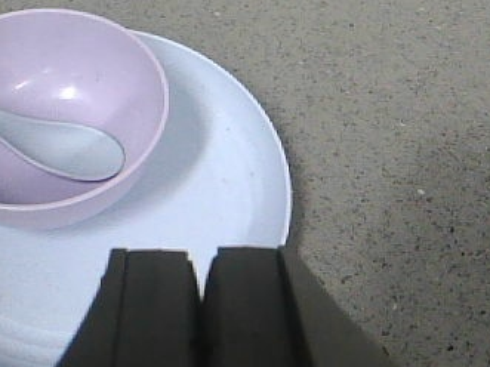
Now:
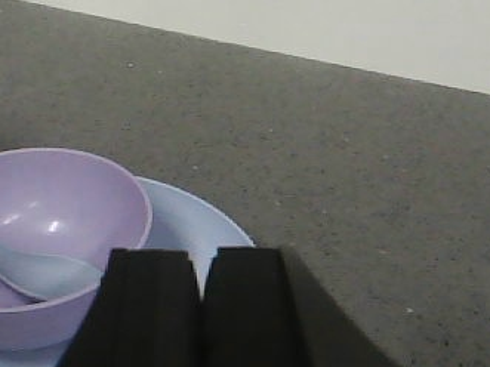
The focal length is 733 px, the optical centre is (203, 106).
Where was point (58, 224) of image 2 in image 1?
[73, 90]
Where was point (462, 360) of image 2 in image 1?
[465, 248]
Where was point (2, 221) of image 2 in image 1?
[14, 86]
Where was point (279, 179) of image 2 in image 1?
[304, 33]
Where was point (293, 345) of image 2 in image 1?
on the gripper
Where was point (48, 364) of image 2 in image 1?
[64, 235]
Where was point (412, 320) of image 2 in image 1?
[422, 203]
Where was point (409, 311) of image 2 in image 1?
[420, 193]
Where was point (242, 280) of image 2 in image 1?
on the gripper
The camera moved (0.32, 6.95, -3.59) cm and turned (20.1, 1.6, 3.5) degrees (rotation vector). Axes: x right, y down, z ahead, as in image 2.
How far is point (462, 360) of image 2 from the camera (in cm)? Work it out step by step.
In image 1: (465, 248)
Lens distortion: small
Corrected for the turn = (465, 248) rotated by (-20.1, -1.6, -3.5) degrees = (495, 525)
Disparity in y = 525 - 360 = 165 px
Pixels from centre = 525 - 106 = 419 px
Depth = (focal length * move down - pixels from centre * move ahead) / disparity = (733 * 6.95 - 419 * (-3.59)) / 165 = (5094.35 - (-1504.21)) / 165 = 6598.56 / 165 = 40.0 cm
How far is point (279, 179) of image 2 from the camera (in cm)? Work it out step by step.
In image 1: (304, 33)
Lens distortion: small
Corrected for the turn = (304, 33) rotated by (-20.1, -1.6, -3.5) degrees = (289, 288)
Disparity in y = 288 - 179 = 109 px
Pixels from centre = 288 - 106 = 182 px
Depth = (focal length * move down - pixels from centre * move ahead) / disparity = (733 * 6.95 - 182 * (-3.59)) / 109 = (5094.35 - (-653.38)) / 109 = 5747.73 / 109 = 52.7 cm
